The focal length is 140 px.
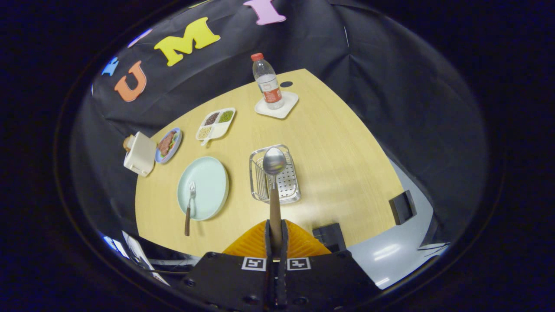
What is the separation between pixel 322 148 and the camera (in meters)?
0.34

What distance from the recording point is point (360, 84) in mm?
645

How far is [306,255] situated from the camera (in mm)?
69

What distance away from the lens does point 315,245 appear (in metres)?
0.08

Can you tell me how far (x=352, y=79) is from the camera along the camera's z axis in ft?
2.23

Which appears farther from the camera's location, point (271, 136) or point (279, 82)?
point (279, 82)

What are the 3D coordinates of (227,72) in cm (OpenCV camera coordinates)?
(-31.2, -58.0, 61.4)

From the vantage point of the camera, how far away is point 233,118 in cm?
48.9

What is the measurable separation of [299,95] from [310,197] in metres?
0.42

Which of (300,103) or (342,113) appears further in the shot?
(300,103)

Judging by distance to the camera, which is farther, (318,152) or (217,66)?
(217,66)

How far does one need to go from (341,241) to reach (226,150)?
413mm

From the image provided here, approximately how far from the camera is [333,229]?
0.22 meters

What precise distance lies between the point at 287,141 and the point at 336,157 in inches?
5.39

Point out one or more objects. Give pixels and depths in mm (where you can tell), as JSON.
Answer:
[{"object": "wooden table", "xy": [337, 156], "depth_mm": 315}, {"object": "wire cutlery holder", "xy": [260, 190]}, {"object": "pale green plate", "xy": [212, 181], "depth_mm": 358}, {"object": "divided white tray", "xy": [216, 123], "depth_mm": 479}, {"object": "white coaster", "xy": [285, 108], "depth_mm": 437}, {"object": "fork", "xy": [187, 222], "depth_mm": 261}]

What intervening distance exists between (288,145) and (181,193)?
372mm

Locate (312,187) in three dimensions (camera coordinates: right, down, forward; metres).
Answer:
(0.067, 0.071, 0.293)

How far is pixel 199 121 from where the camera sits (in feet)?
1.83
